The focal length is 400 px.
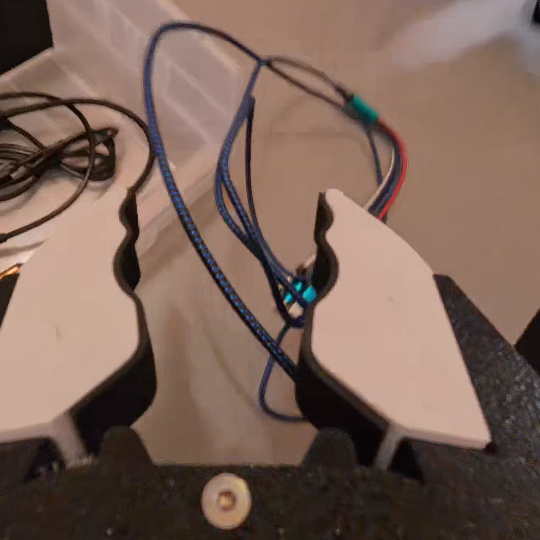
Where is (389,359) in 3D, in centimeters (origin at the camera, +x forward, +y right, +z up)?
(7.6, 2.0, -1.5)

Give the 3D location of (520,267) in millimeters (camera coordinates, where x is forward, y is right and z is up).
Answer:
(337, 191, 6)

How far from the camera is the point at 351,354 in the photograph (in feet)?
0.249

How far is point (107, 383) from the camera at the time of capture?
2.62 inches

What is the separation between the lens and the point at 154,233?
215 millimetres

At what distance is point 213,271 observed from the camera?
0.158m

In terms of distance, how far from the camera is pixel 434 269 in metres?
0.312

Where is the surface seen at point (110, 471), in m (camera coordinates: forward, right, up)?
(0.053, -0.021, -0.025)

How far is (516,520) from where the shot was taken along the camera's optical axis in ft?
0.192

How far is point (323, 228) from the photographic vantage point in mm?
120

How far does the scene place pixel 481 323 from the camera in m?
0.084

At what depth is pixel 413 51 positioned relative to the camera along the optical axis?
1.176 feet
